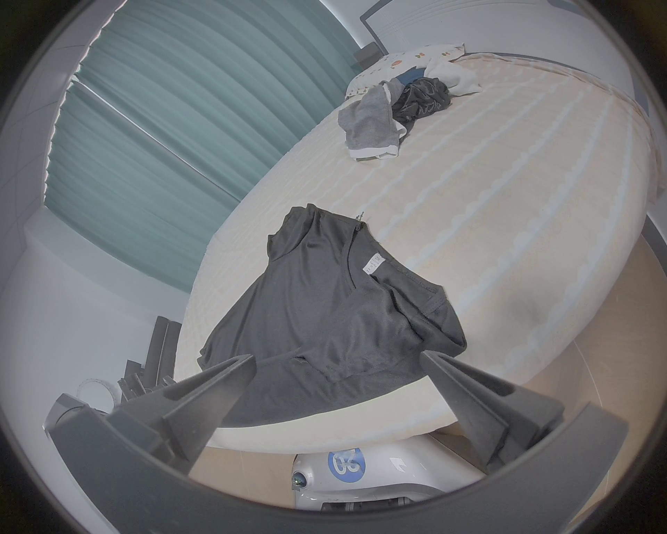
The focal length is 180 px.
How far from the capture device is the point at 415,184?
27.0 centimetres

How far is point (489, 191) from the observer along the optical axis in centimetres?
18.3

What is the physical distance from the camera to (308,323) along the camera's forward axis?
277 mm

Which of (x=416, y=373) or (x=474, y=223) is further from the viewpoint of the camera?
(x=474, y=223)

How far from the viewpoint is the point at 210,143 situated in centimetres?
111.0

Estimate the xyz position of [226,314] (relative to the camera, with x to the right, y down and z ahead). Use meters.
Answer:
(-0.319, 0.143, 0.479)

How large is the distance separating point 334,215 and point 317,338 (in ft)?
0.767

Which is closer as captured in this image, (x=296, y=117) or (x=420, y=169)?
(x=420, y=169)

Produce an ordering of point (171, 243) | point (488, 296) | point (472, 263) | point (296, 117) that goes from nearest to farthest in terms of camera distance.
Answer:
point (488, 296) < point (472, 263) < point (296, 117) < point (171, 243)

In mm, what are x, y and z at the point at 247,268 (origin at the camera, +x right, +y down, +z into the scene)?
(-267, 5, 531)

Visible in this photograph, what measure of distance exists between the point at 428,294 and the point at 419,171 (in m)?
0.226

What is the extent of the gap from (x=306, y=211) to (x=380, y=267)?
0.743ft

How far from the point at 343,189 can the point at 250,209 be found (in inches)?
27.29

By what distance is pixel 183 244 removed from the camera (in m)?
1.656

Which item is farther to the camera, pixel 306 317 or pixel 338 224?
pixel 338 224

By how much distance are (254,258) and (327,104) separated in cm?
147.5

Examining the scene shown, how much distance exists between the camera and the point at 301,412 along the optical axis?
20.4cm

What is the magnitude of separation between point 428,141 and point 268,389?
55.4 centimetres

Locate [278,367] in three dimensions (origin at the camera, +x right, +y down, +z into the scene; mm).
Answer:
(-92, 167, 271)

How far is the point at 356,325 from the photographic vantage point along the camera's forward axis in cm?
22.1

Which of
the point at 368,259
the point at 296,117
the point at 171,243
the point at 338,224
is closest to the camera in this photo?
the point at 368,259

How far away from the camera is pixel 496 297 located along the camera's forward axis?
138 mm

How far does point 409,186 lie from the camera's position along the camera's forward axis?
10.88 inches
